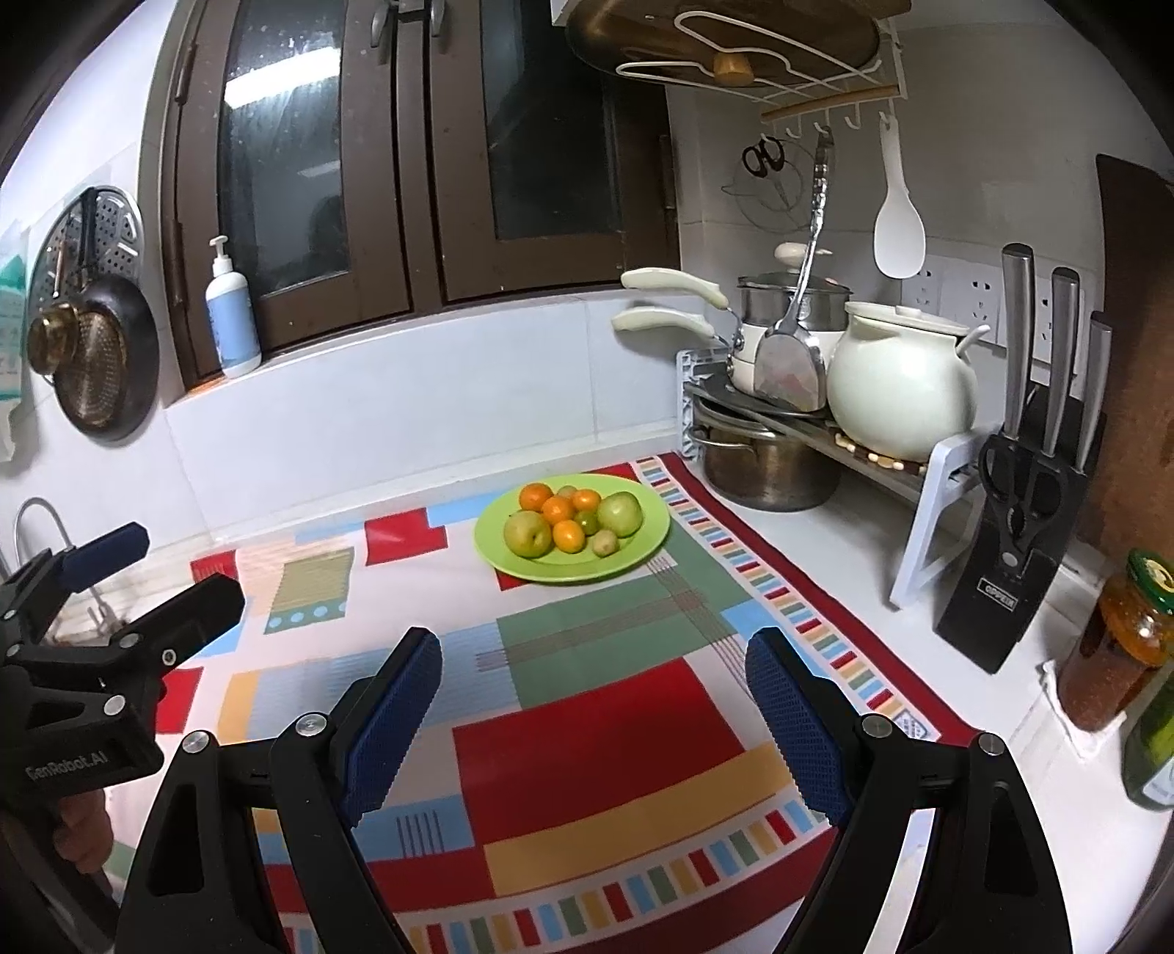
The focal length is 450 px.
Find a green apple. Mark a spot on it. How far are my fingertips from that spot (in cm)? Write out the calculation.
Where the fingertips would meet: at (597, 629), depth ≈ 12.9 cm
Green apple: at (527, 538), depth ≈ 45.6 cm
Ahead = object depth - fingertip depth = 45.6 - 12.9 = 32.7 cm
Right of the fingertips ≈ -6.8 cm
Down from the fingertips ≈ -0.2 cm
Straight-line distance = √(ahead² + right² + down²) = √(32.7² + (-6.8)² + (-0.2)²) = 33.4 cm
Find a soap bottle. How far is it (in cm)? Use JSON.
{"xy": [230, 310], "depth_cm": 37.8}
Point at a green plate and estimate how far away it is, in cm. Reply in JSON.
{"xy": [556, 568], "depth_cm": 44.8}
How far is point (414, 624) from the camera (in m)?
0.40
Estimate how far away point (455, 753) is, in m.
0.28
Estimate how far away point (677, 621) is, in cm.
38.5
